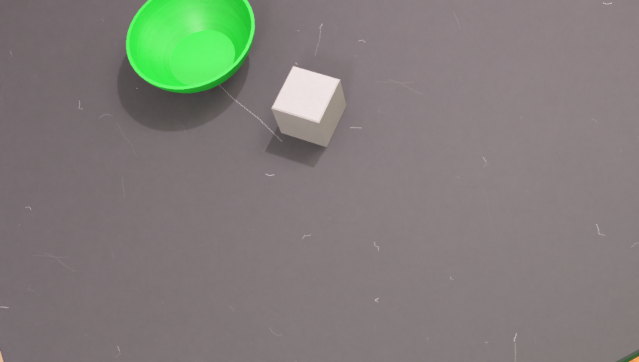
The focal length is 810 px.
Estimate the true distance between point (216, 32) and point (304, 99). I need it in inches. Around 7in
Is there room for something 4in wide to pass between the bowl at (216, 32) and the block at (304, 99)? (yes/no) No
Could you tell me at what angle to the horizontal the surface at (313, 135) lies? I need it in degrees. Around 90°
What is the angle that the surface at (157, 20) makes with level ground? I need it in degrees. Around 58°
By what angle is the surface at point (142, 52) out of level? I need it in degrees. Around 59°
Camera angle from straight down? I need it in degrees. Around 27°
